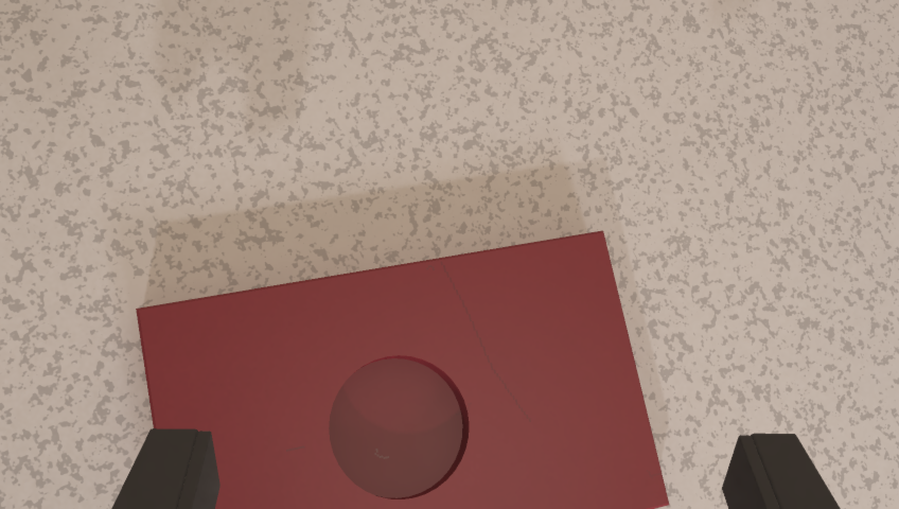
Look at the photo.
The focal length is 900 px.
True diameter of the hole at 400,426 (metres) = 0.026
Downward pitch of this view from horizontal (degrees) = 73
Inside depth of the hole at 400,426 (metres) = 0.006
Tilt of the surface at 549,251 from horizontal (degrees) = 0
